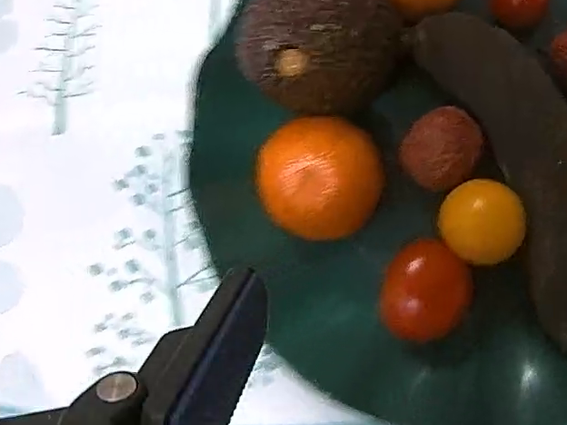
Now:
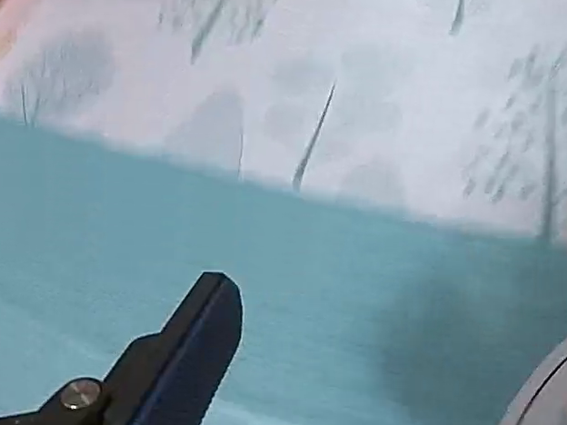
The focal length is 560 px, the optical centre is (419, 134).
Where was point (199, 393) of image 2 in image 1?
on the gripper
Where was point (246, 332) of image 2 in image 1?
out of view
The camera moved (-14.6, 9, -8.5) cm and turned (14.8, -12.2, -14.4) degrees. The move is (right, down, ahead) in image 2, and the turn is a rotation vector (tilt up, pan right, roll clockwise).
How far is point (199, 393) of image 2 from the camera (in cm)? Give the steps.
In image 1: it moves with the camera, so can't triangulate
Depth ~ 8.7 cm
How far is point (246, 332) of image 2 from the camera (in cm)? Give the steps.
In image 1: out of view, so can't triangulate
Depth ~ 23.4 cm
